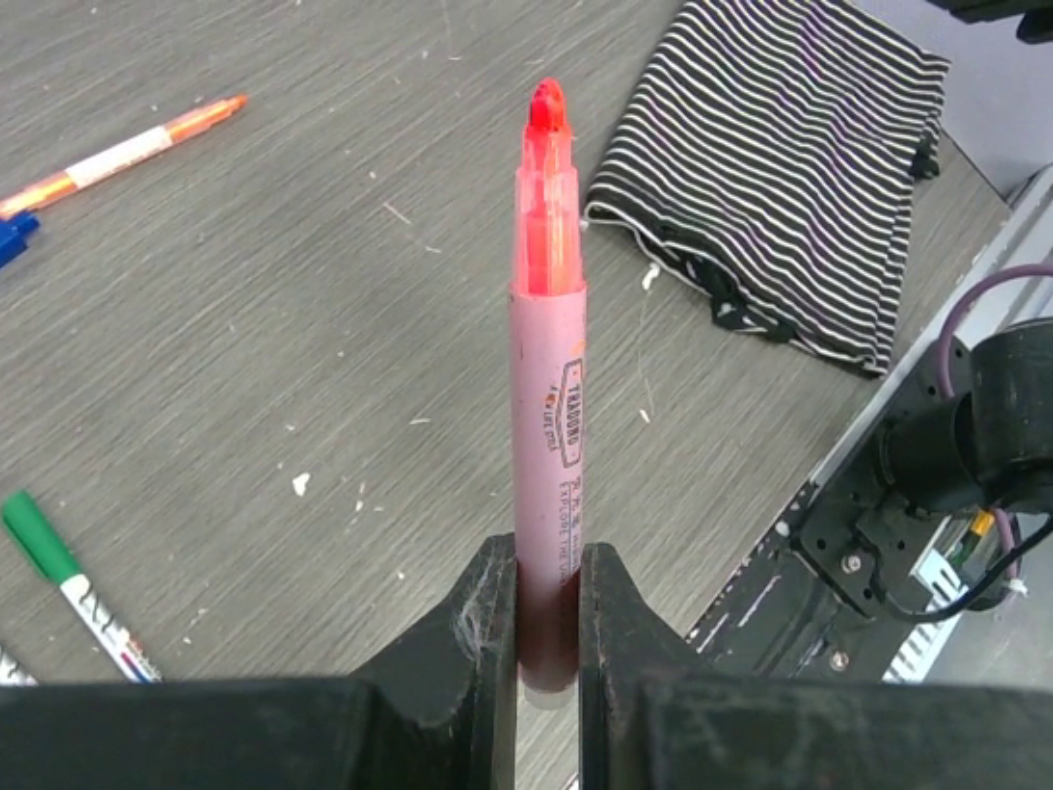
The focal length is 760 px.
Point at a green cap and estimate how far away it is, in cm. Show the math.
Pixel: (27, 525)
Edges: (9, 500), (65, 578)
Span in the image = √((65 - 9)² + (578 - 500)²) = 96 px
True span ≈ 3.9 cm
Depth = focal length · true span / span in the image = 760 · 3.9 / 96 = 30.9 cm
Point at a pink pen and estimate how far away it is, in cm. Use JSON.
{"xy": [550, 288], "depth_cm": 10.0}
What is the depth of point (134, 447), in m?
0.331
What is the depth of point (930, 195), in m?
0.536
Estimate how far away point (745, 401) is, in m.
0.443
